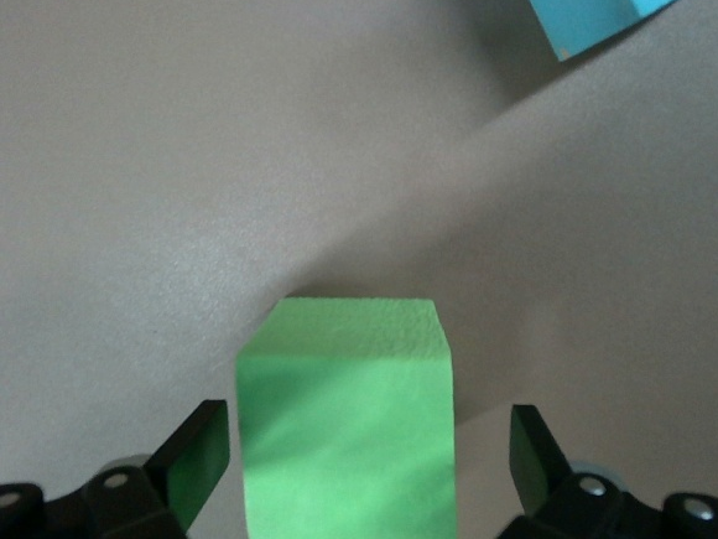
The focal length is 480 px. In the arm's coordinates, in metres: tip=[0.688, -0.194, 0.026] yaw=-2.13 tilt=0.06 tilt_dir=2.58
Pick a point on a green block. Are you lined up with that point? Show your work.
Green block: pixel (344, 420)
Spot straight below the gripper: (369, 428)
Error right in the picture ≈ -0.004 m
Error up in the picture ≈ 0.020 m
Picture right, in the arm's axes = (cos(yaw), sin(yaw)) = (cos(-2.13), sin(-2.13)) = (-0.531, -0.848)
Picture up, in the arm's axes = (-sin(yaw), cos(yaw)) = (0.848, -0.531)
Move = error right × picture right + error up × picture up = -0.004 × (-0.531, -0.848) + 0.020 × (0.848, -0.531) = (0.019, -0.007) m
Goal = tip + move = (0.688, -0.194) + (0.019, -0.007) = (0.707, -0.201) m
Length of the move = √(0.019² + (-0.007)²) = 0.02025 m
Lined up (within 0.02 m)? 0.02025 ≥ 0.02, so no
